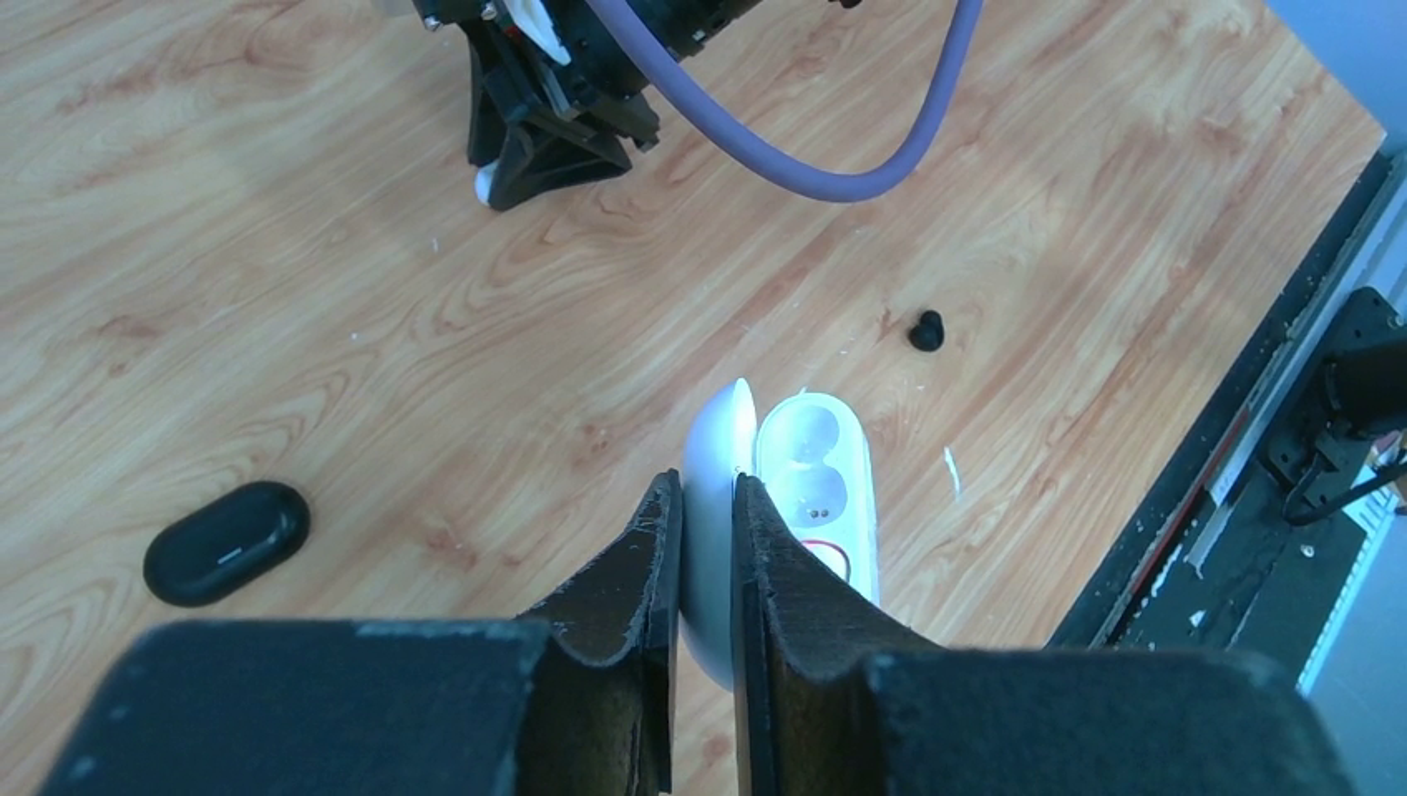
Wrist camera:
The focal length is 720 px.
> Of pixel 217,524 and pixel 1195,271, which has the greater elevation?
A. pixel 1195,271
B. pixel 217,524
B. pixel 217,524
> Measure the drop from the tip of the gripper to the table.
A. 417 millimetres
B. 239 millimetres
B. 239 millimetres
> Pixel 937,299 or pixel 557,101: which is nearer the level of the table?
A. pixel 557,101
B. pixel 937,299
B. pixel 937,299
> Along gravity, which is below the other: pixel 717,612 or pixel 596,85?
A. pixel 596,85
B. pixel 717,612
A. pixel 596,85
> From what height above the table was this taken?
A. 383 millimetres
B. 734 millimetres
A. 383 millimetres
